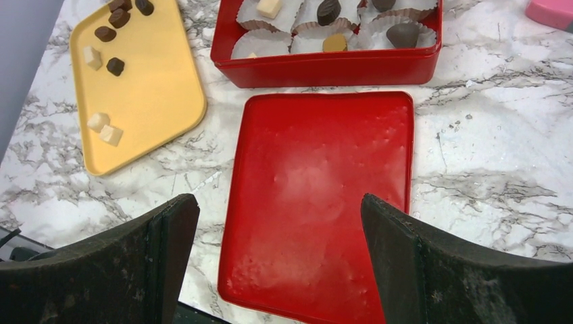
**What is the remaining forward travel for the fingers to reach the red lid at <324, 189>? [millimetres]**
108 millimetres ahead.

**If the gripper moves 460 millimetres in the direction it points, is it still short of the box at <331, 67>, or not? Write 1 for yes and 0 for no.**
0

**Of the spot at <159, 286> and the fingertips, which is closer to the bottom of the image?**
The spot at <159, 286> is nearer the bottom of the image than the fingertips.

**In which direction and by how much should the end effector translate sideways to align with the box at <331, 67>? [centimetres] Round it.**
That's 5 centimetres to the right.

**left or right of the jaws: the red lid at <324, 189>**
Right, that's it.

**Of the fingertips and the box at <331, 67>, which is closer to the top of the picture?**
The box at <331, 67> is closer to the top edge than the fingertips.

